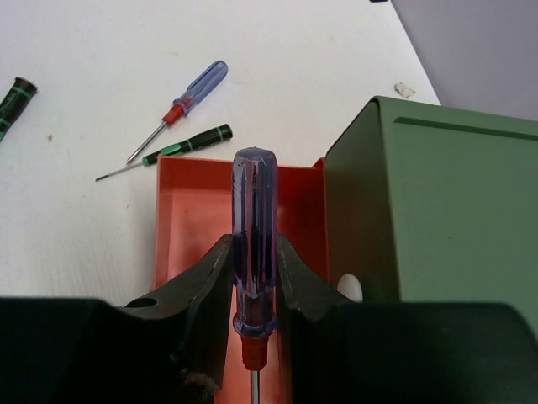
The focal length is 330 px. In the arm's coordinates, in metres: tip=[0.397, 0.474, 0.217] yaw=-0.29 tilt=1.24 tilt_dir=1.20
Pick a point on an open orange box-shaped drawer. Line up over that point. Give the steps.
Open orange box-shaped drawer: at (189, 227)
Going straight down, the gripper lands at: (255, 243)
Error right in the image ≈ -0.031 m
Error up in the image ≈ 0.040 m
Image right, in the arm's axes = (cos(yaw), sin(yaw)) = (cos(-0.29), sin(-0.29)) = (0.958, -0.286)
Image up, in the arm's axes = (-sin(yaw), cos(yaw)) = (0.286, 0.958)
Move = error right × image right + error up × image up = -0.031 × (0.958, -0.286) + 0.040 × (0.286, 0.958) = (-0.018, 0.047) m
Goal = tip + move = (0.397, 0.474) + (-0.018, 0.047) = (0.379, 0.521) m
Length of the move = √((-0.018)² + 0.047²) = 0.050 m
Lined up to begin with (within 0.02 m)? 0.050 ≥ 0.02, so no
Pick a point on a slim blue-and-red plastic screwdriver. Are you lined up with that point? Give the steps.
Slim blue-and-red plastic screwdriver: at (255, 202)
Going straight down, the gripper lands at: (255, 243)
Error right in the image ≈ -0.005 m
Error up in the image ≈ 0.011 m
Image right, in the arm's axes = (cos(yaw), sin(yaw)) = (cos(-0.29), sin(-0.29)) = (0.958, -0.286)
Image up, in the arm's axes = (-sin(yaw), cos(yaw)) = (0.286, 0.958)
Move = error right × image right + error up × image up = -0.005 × (0.958, -0.286) + 0.011 × (0.286, 0.958) = (-0.002, 0.012) m
Goal = tip + move = (0.397, 0.474) + (-0.002, 0.012) = (0.395, 0.486) m
Length of the move = √((-0.002)² + 0.012²) = 0.012 m
Lined up (within 0.02 m)? 0.012 < 0.02, so yes
